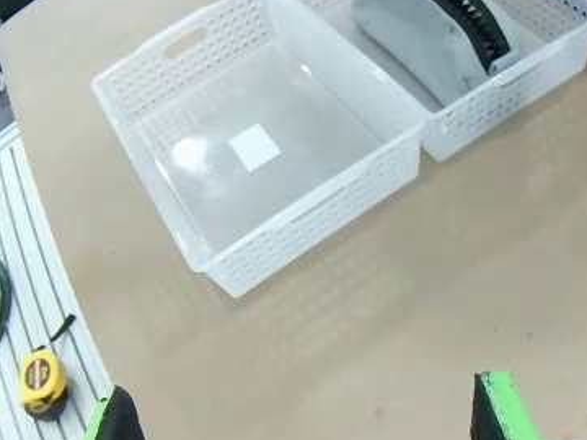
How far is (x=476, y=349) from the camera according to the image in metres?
0.42

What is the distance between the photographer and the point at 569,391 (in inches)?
15.13

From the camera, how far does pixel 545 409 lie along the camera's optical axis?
37.9 centimetres

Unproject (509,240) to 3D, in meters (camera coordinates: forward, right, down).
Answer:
(0.476, 0.181, 0.016)

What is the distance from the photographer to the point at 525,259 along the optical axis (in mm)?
457

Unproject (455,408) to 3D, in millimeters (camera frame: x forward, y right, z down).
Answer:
(397, 114, 134)

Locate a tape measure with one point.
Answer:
(43, 375)

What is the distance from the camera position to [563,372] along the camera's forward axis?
15.55 inches

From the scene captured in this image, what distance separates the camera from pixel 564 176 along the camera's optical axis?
18.88 inches

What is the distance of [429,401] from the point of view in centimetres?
40.5

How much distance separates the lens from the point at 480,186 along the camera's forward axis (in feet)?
1.70
